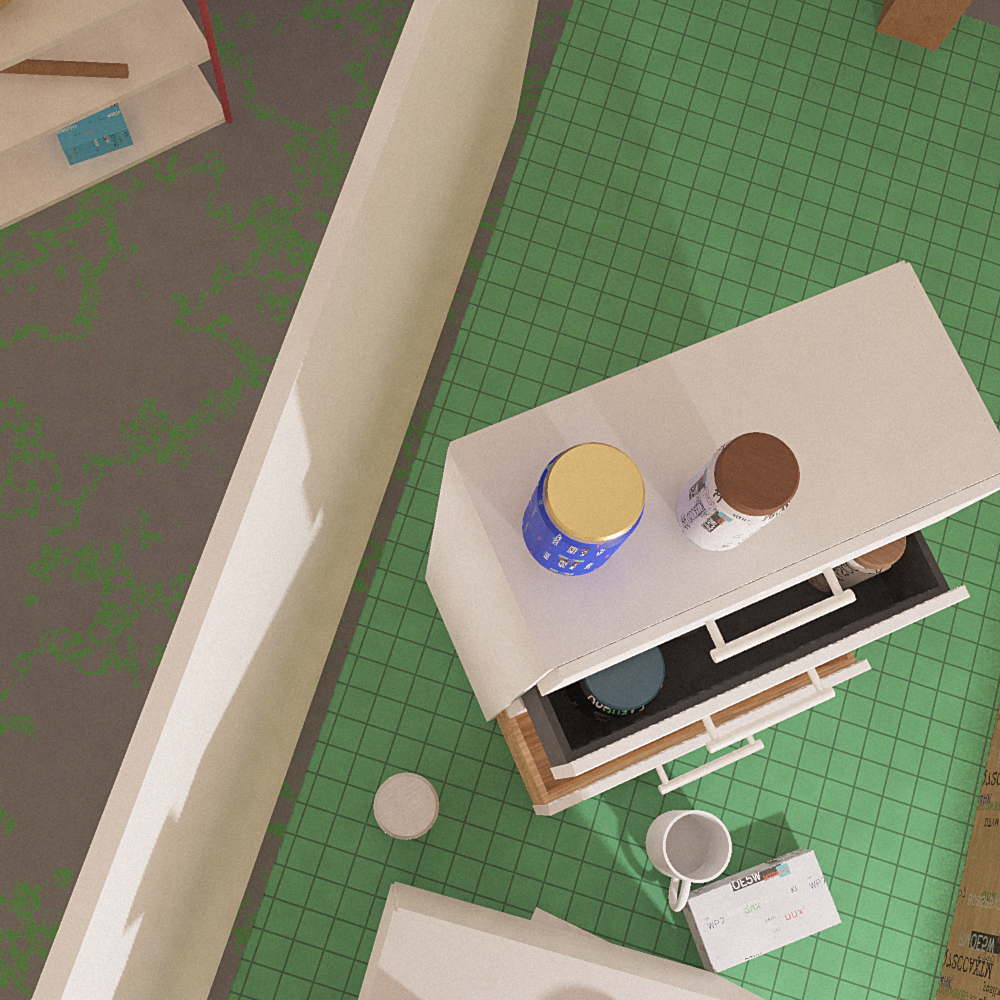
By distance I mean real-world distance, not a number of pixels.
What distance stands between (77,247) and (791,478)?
6.150ft

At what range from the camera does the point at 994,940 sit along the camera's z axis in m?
1.767

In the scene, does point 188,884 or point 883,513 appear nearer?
point 883,513

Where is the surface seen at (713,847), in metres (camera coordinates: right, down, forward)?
(0.257, 0.419, 1.575)

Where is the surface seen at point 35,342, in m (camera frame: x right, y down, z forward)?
(-0.852, -0.289, 2.396)

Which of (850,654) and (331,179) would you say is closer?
(850,654)

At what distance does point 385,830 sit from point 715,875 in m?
0.381

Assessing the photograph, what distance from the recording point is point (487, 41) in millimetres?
1654

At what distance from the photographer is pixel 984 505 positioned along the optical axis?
173.5 cm

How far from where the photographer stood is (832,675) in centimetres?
151.0

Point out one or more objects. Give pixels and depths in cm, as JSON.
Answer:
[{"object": "can", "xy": [406, 806], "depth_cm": 147.6}, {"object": "jar", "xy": [583, 508], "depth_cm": 91.0}]

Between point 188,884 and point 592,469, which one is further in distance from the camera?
point 188,884

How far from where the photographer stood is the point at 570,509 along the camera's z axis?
909mm

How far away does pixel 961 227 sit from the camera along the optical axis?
1826 mm

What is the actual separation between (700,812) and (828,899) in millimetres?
198

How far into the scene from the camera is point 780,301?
1777 millimetres

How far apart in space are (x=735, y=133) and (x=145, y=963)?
130.3 cm

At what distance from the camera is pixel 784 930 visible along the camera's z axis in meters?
1.537
